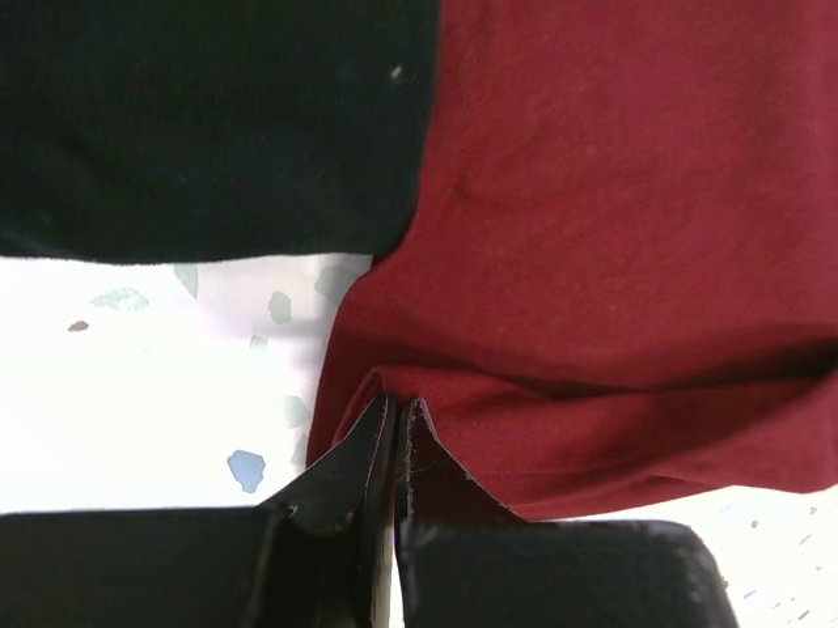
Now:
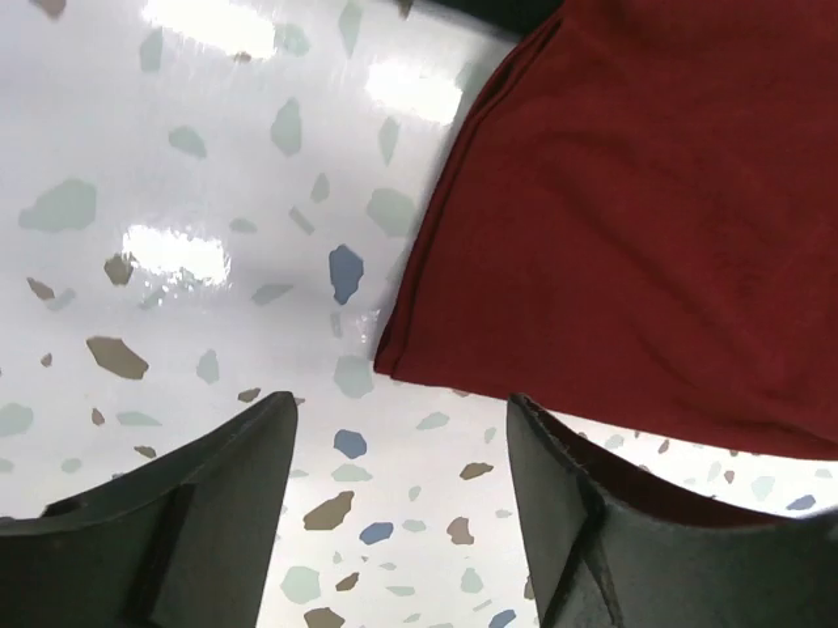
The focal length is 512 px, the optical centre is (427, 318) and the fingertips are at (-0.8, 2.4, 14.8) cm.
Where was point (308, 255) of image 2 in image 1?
[202, 468]
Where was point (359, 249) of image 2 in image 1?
[255, 448]
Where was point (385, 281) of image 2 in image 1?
[290, 465]
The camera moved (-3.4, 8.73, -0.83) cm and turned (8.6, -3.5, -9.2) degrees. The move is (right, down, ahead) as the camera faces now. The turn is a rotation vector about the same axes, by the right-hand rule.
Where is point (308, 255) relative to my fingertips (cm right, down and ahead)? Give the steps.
In image 1: (202, 468)
Lens distortion: small
Corrected for the turn = (202, 468) rotated by (-8.6, 3.5, 9.2) degrees = (200, 513)
Disparity in y = 513 - 255 = 258 px
Pixels from centre = 513 - 318 = 195 px
Depth = (focal length × move down - pixels from centre × move ahead) / disparity = (512 × 8.73 - 195 × (-0.83)) / 258 = (4469.76 - (-161.85)) / 258 = 4631.61 / 258 = 18.0 cm
Right of the camera = (x - centre x) × depth / focal length = (308 - 427) × 18.0 / 512 = -4.2 cm
Down from the camera = (y - centre y) × depth / focal length = (255 - 318) × 18.0 / 512 = -2.2 cm
Offset = (right, down, depth) - fingertips = (-4.2, -2.2, 18.0) - (-0.8, 2.4, 14.8) = (-3.4, -4.6, 3.2) cm
If I closed now, would that point be between the fingertips? no
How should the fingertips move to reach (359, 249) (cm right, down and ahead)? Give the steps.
In image 1: (255, 448)
Lens distortion: small
Corrected for the turn = (255, 448) rotated by (-8.6, 3.5, 9.2) degrees = (257, 502)
Disparity in y = 502 - 249 = 253 px
Pixels from centre = 502 - 318 = 184 px
Depth = (focal length × move down - pixels from centre × move ahead) / disparity = (512 × 8.73 - 184 × (-0.83)) / 253 = (4469.76 - (-152.72)) / 253 = 4622.48 / 253 = 18.3 cm
Right of the camera = (x - centre x) × depth / focal length = (359 - 427) × 18.3 / 512 = -2.4 cm
Down from the camera = (y - centre y) × depth / focal length = (249 - 318) × 18.3 / 512 = -2.5 cm
Offset = (right, down, depth) - fingertips = (-2.4, -2.5, 18.3) - (-0.8, 2.4, 14.8) = (-1.6, -4.9, 3.5) cm
If I closed now, would that point be between the fingertips? no
